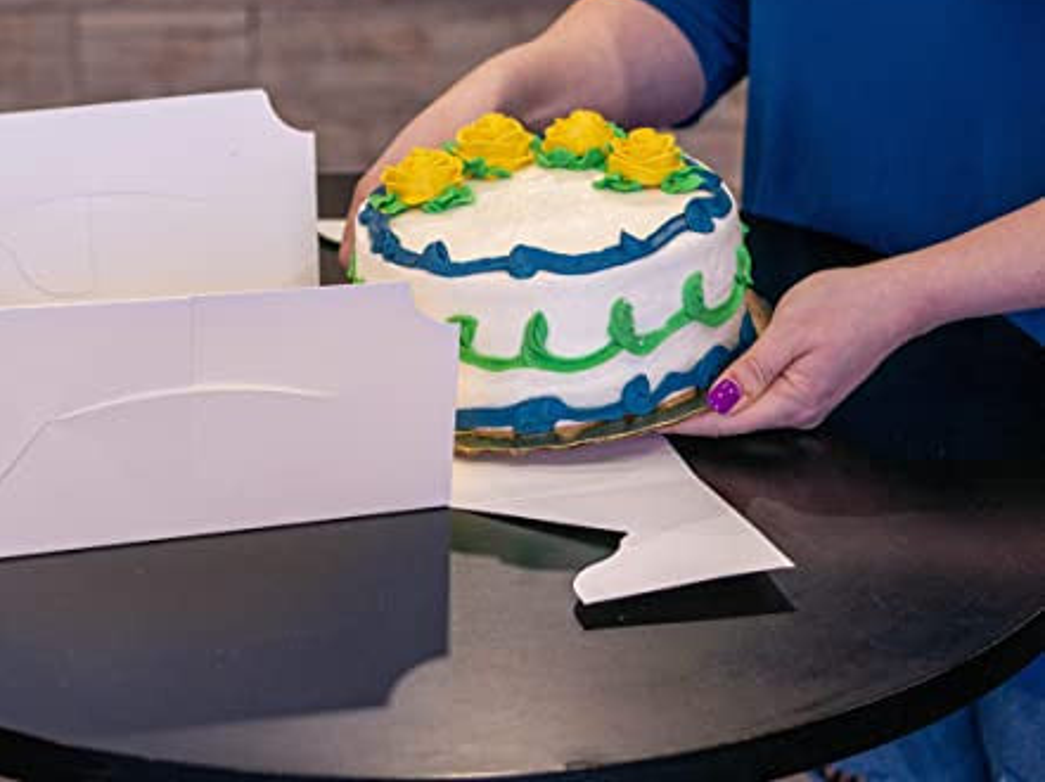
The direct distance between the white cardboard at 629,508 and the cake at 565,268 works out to thirteen centimetres.
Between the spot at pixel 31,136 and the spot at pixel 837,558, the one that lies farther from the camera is the spot at pixel 31,136.
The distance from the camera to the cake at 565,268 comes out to one hundred forty centimetres.
